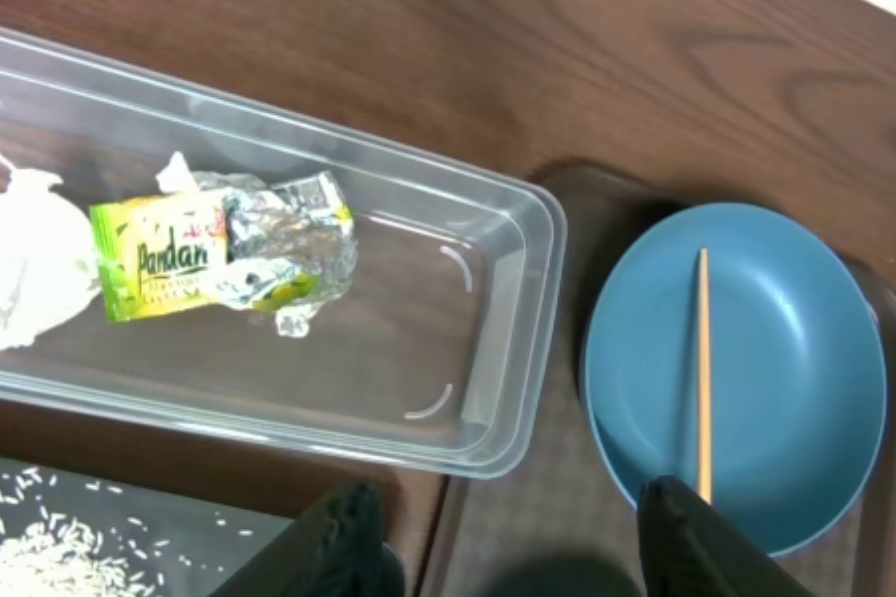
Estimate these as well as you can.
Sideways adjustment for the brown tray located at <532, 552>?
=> right: 0.6 in
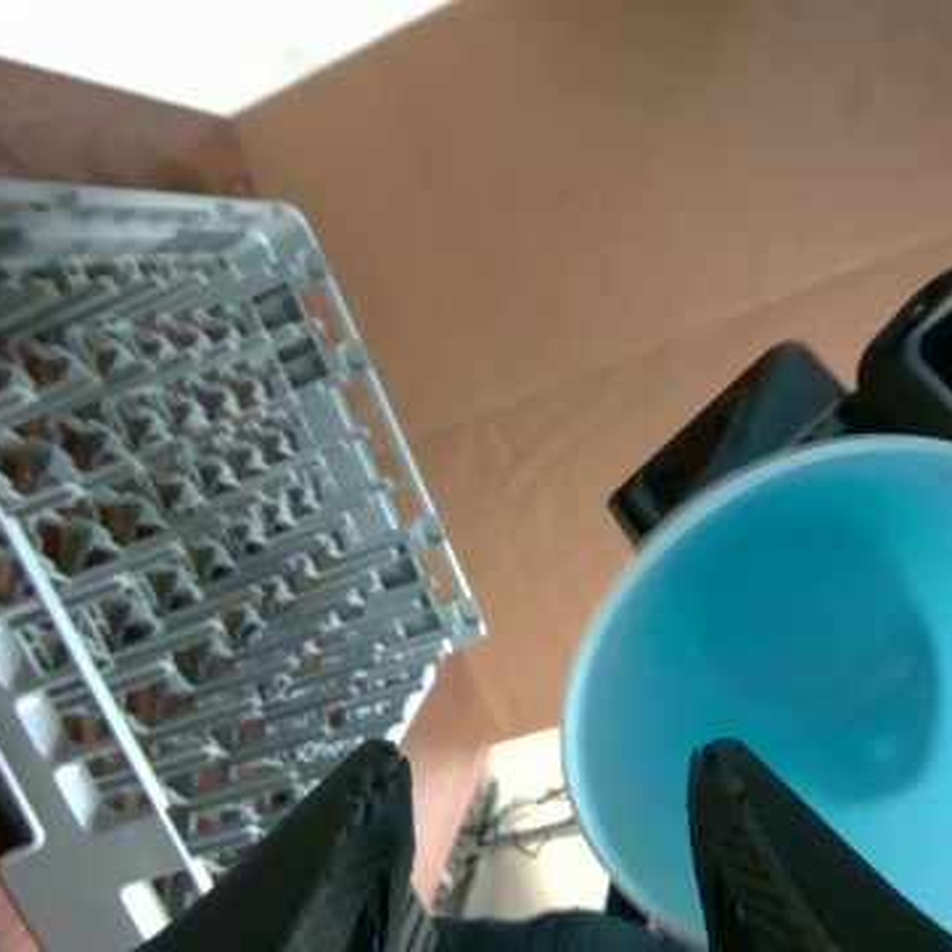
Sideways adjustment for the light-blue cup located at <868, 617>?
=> right: 2.3 in
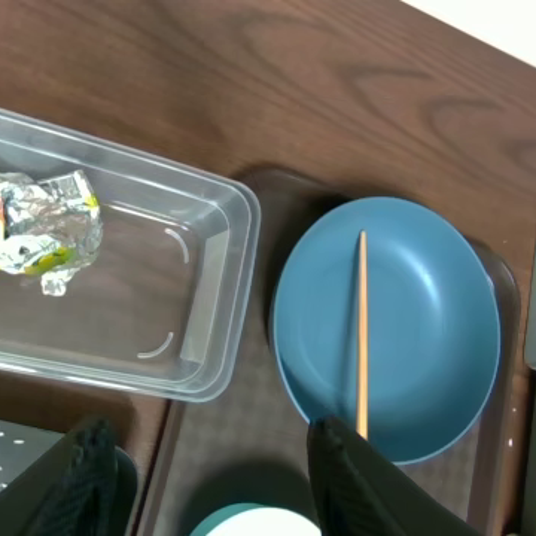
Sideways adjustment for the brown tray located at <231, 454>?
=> right: 0.7 in
